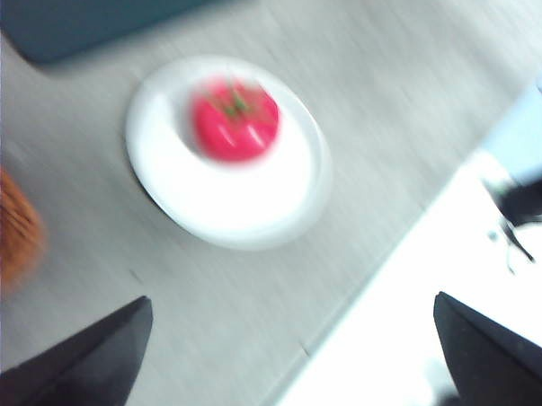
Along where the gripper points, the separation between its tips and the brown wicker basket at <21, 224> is 0.13 meters.
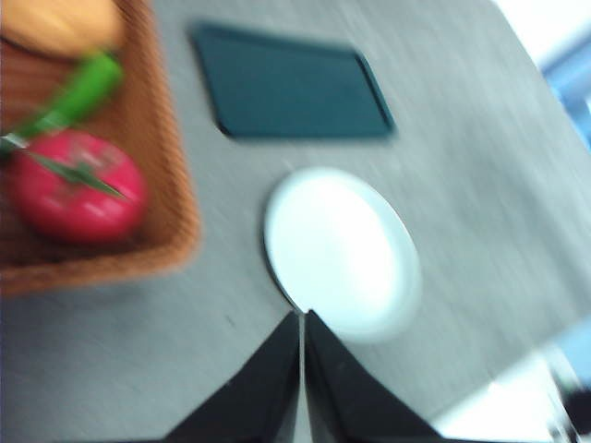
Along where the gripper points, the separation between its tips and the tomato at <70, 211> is 0.15 meters.
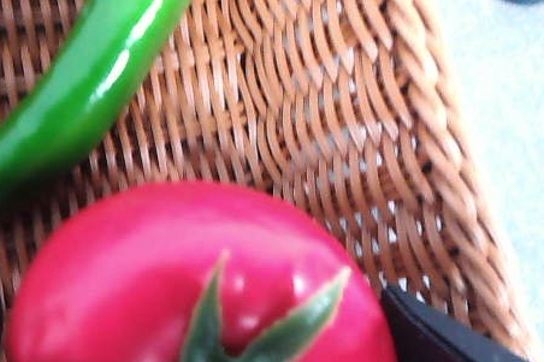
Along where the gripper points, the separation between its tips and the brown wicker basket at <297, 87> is 0.06 meters.
